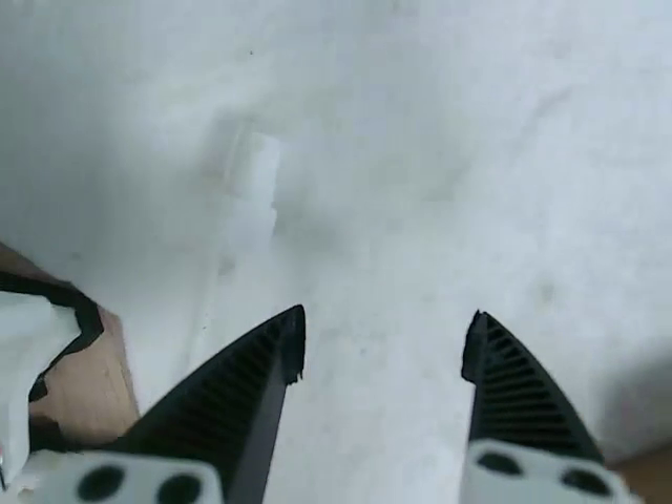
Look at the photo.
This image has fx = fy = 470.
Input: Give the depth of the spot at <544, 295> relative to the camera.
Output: 7.7 in
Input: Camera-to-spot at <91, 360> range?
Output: 7.5 in
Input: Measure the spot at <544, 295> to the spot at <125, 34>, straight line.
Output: 7.7 in
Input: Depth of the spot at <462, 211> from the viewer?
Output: 7.6 in
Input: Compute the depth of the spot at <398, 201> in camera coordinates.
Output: 7.5 in
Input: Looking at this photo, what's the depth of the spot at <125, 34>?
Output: 7.1 in
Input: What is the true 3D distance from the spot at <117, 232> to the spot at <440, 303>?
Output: 5.2 in
